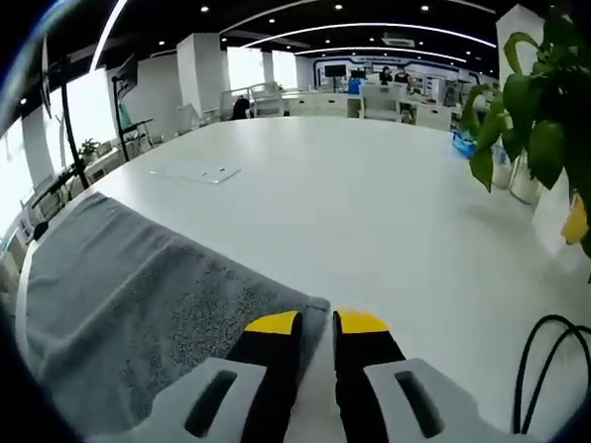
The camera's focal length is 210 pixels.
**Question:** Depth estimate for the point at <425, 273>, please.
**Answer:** 13.7 centimeters

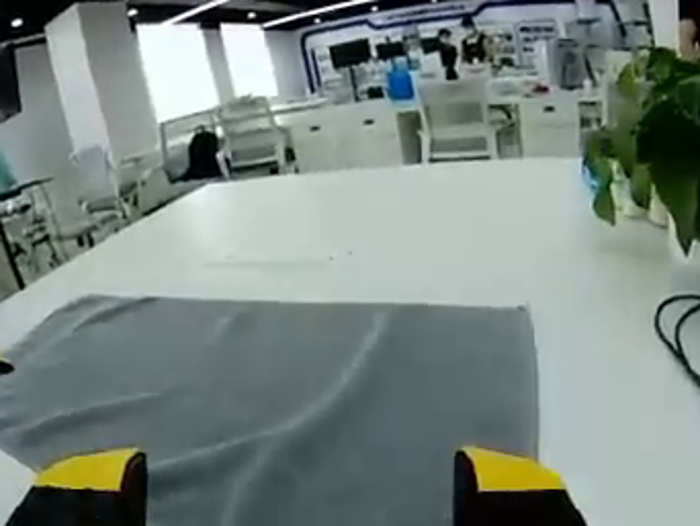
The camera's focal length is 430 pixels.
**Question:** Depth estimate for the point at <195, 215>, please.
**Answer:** 105.3 centimeters

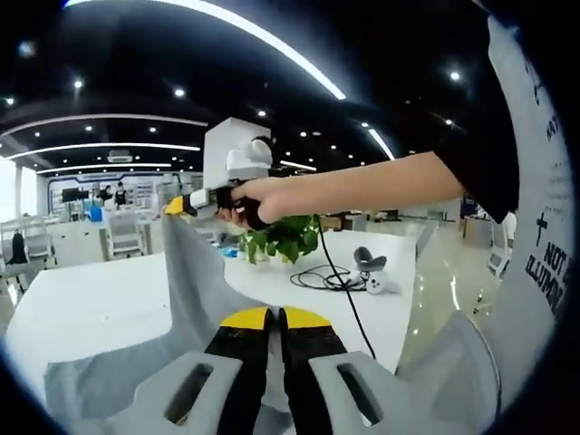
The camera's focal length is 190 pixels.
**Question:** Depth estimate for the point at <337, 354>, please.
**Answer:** 6.1 centimeters

